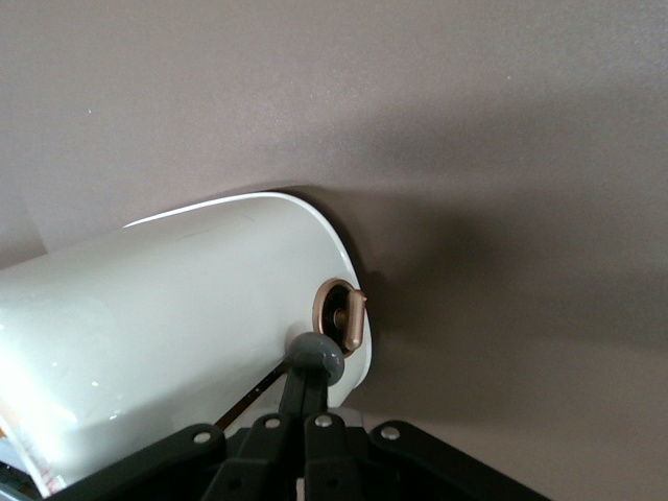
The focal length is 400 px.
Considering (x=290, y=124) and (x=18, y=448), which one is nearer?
(x=18, y=448)

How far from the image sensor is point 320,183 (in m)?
0.228

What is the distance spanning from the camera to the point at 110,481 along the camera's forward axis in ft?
0.286

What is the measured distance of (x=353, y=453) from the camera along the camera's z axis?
3.90 inches

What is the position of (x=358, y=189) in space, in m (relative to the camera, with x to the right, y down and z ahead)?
(0.011, -0.034, 0.218)

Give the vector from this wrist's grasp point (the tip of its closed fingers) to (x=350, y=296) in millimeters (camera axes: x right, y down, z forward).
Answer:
(15, -31, 44)

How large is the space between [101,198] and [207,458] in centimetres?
31.2

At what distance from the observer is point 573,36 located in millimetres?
151

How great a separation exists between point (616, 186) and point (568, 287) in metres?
0.049

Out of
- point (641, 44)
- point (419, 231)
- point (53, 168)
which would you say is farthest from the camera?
point (53, 168)

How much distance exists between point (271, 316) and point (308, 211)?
69 mm

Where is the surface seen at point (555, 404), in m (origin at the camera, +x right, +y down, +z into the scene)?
(0.111, 0.078, 0.204)

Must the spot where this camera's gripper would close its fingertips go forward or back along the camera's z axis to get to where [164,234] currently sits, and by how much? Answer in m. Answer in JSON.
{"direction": "forward", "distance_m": 0.024}

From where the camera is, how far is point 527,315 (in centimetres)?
19.6

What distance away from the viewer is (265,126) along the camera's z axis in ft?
0.764

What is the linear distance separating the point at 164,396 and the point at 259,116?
164mm

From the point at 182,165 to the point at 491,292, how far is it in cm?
21.6

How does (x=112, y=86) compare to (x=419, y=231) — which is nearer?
(x=419, y=231)

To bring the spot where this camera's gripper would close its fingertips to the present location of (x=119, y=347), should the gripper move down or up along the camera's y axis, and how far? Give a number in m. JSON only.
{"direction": "up", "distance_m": 0.024}

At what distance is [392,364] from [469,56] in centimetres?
17.3

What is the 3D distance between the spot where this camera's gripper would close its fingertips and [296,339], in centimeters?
2.1

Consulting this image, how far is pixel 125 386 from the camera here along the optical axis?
119 millimetres

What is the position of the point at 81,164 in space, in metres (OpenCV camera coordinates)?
(-0.218, -0.074, 0.338)

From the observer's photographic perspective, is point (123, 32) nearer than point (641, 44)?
No

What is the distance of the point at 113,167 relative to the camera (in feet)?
1.044

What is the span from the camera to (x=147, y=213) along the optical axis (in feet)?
1.036

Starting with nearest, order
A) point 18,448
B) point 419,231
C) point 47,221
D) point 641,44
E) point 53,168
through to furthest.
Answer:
point 18,448 < point 641,44 < point 419,231 < point 53,168 < point 47,221
